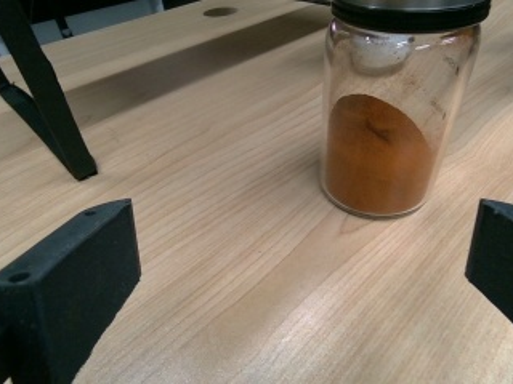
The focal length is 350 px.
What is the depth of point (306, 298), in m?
0.135
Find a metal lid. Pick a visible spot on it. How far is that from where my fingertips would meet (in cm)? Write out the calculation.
Where the fingertips would meet: at (295, 215), depth ≈ 11.4 cm
Metal lid: at (425, 16), depth ≈ 10.8 cm
Ahead = object depth − fingertip depth = 10.8 − 11.4 = -0.6 cm
Right of the fingertips ≈ 4.0 cm
Down from the fingertips ≈ -6.3 cm
Straight-line distance = √(ahead² + right² + down²) = √((-0.6)² + 4.0² + (-6.3)²) = 7.5 cm
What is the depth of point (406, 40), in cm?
11.5
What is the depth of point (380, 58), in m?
0.120
